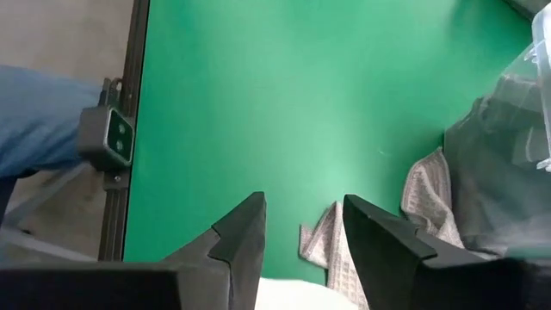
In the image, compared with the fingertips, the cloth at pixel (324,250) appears lower.
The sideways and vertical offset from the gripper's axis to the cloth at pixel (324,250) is 3.3 cm right and 11.5 cm down.
